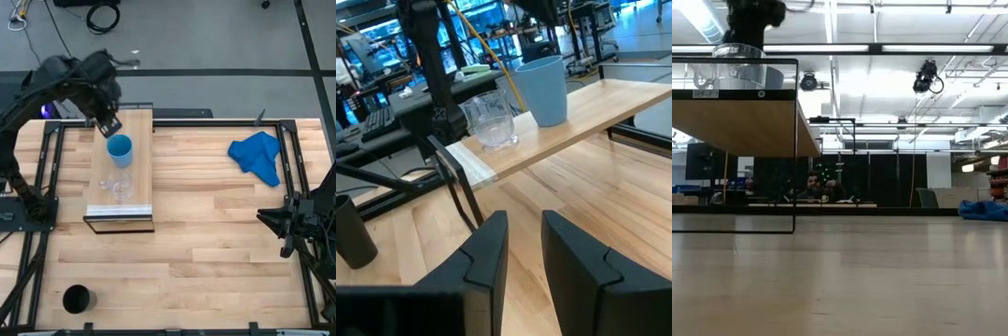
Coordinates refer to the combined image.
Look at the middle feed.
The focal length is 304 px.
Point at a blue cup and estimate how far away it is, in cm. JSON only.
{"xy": [543, 89], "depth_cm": 48.6}
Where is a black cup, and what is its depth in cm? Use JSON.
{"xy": [344, 231], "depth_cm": 54.3}
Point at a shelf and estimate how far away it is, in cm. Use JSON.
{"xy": [595, 117], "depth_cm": 49.7}
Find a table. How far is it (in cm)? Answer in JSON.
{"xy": [652, 224], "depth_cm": 45.7}
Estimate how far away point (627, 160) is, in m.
0.633
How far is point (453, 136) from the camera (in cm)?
73.6
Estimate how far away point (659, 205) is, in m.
0.490
